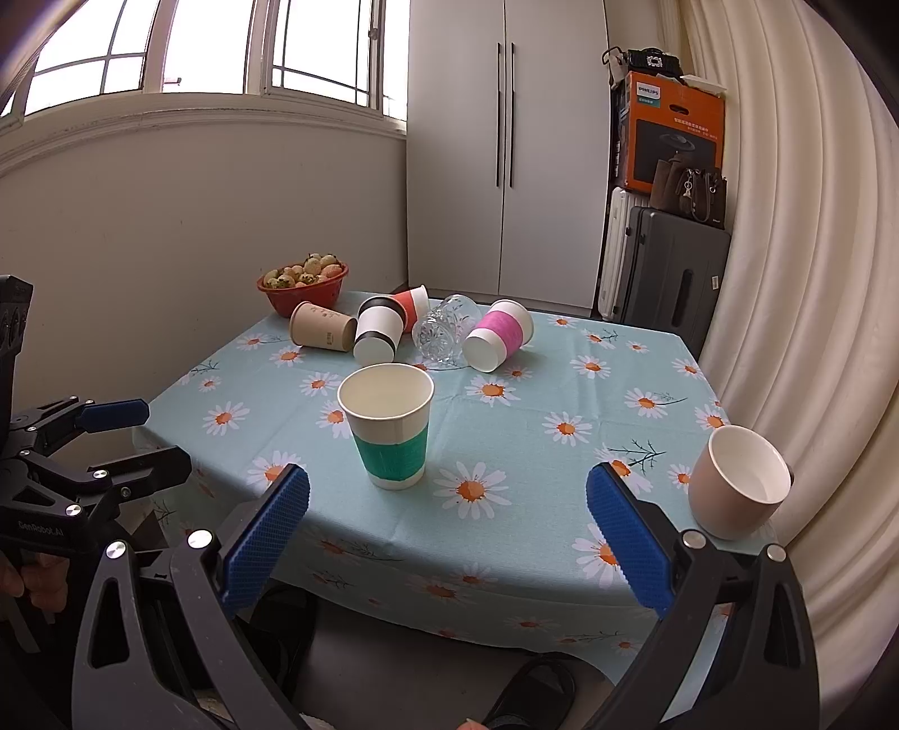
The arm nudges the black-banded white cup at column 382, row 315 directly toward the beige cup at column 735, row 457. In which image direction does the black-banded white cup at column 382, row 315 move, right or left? right
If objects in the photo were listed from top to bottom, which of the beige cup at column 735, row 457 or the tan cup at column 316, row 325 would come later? the beige cup
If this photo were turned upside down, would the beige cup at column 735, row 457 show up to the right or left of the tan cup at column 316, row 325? left
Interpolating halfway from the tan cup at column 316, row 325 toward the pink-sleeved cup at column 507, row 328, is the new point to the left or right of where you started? right
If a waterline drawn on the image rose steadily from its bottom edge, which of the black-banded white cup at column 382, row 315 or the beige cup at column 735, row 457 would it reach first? the beige cup
